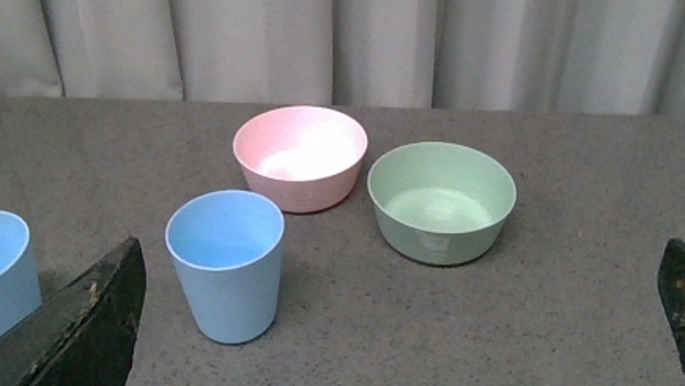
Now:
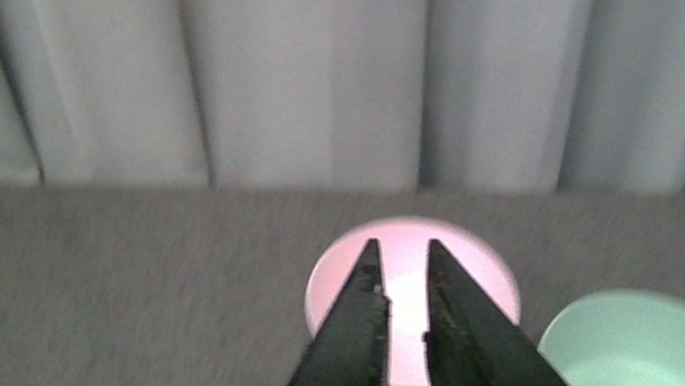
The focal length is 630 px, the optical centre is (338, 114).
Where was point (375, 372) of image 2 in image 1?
on the gripper
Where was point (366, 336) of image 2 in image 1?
on the gripper
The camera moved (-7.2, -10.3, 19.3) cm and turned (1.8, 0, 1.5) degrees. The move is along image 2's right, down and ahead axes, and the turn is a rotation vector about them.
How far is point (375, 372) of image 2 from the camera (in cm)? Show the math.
Match in image 1: it moves with the camera, so can't triangulate
Depth by eye ≈ 7.1 cm
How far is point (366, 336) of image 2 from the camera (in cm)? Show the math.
Match in image 1: it moves with the camera, so can't triangulate
Depth by eye ≈ 7.6 cm
